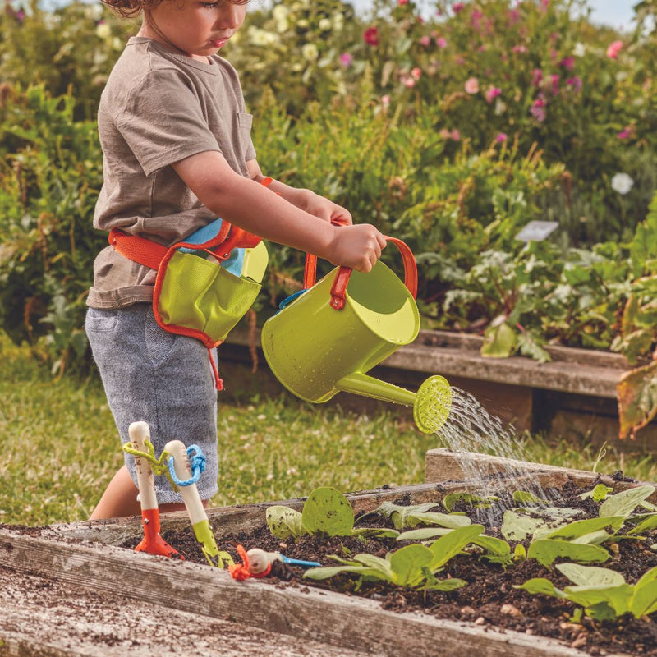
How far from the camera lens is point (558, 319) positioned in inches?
143

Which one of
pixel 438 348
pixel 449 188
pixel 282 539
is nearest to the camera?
pixel 282 539

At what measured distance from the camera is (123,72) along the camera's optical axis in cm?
189

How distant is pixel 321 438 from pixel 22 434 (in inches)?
40.5

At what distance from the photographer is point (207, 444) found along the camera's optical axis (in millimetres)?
2084

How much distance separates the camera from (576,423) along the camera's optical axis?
3.45 meters

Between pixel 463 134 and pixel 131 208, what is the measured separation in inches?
157

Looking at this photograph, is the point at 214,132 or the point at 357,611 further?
the point at 214,132

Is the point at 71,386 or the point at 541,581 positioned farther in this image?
the point at 71,386

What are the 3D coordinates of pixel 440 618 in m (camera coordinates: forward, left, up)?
(1.39, -0.16, -0.41)

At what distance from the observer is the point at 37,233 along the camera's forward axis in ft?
13.3

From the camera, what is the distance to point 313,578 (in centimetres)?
159

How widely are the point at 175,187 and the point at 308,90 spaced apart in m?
4.91

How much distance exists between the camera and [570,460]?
10.4 ft

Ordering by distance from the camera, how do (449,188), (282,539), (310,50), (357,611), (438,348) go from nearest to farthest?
(357,611) < (282,539) < (438,348) < (449,188) < (310,50)

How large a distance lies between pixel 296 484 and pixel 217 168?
55.6 inches

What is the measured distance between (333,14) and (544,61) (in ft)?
6.00

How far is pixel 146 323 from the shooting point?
200cm

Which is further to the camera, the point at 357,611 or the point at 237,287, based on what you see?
the point at 237,287

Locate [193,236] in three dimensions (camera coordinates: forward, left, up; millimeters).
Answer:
(1974, 270, 185)

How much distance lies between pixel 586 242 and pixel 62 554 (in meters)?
3.93

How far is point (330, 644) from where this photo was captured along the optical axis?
4.58 ft

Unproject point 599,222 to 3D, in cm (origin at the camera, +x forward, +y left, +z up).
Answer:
(504, -139, 54)
